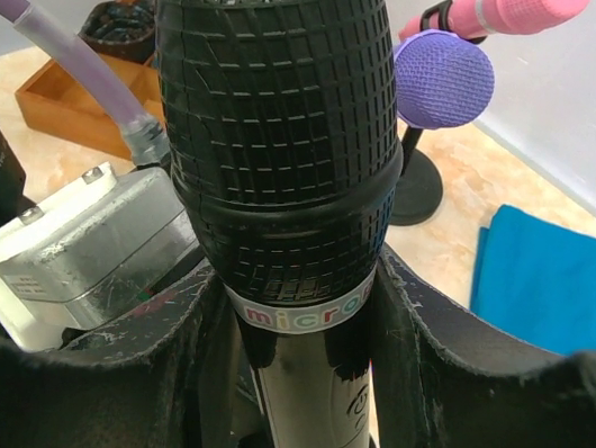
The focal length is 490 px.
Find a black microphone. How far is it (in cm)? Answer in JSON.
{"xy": [279, 92], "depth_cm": 7.1}
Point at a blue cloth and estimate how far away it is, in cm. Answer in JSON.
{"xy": [570, 293], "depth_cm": 44.7}
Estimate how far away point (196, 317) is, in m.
0.086
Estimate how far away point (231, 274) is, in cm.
9.5
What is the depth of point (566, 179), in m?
0.588
